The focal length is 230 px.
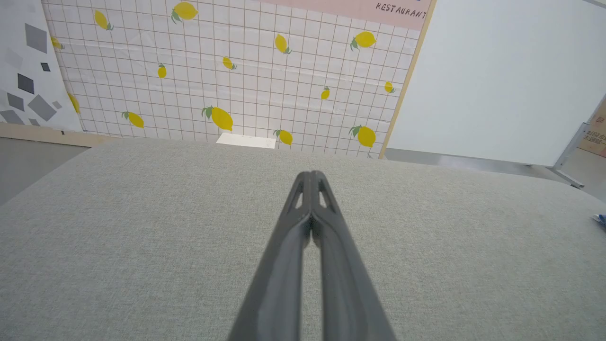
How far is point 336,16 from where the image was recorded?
2.400 ft

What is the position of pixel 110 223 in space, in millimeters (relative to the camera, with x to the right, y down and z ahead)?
(-209, 69, 246)

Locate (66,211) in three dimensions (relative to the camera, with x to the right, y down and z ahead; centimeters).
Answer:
(-27.1, 5.9, 25.5)

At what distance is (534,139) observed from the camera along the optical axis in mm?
1142

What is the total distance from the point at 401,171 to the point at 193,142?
1.286 ft

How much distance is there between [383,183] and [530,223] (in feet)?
0.73

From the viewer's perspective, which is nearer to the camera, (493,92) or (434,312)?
(434,312)

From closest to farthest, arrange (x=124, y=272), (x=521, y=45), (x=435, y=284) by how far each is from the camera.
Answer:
1. (x=124, y=272)
2. (x=435, y=284)
3. (x=521, y=45)

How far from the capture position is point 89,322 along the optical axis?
6.48 inches

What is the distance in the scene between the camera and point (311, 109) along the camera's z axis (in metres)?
0.88

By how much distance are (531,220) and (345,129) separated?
2.146 ft

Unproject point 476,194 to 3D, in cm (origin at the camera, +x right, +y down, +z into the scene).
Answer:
(30.2, 5.7, 38.6)

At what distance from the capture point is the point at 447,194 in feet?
1.22

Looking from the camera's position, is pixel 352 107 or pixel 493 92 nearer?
pixel 352 107

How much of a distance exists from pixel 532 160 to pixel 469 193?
1288 mm

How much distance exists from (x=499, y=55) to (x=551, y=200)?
81.3cm

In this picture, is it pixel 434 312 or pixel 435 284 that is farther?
pixel 435 284

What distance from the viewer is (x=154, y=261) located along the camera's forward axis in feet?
0.70

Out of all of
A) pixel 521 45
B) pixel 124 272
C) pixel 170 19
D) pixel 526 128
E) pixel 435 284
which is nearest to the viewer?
pixel 124 272

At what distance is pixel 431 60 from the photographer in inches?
36.68

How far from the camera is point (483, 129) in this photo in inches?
43.48

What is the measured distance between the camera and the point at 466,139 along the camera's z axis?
3.706 ft

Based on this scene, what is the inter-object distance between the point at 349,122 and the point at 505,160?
96.9cm
